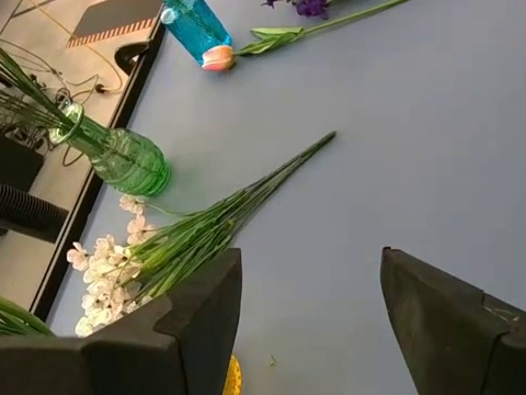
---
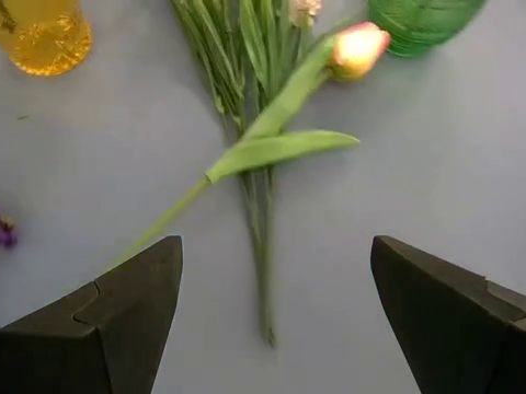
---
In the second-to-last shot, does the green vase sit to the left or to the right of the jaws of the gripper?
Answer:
left
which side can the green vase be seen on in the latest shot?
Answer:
right
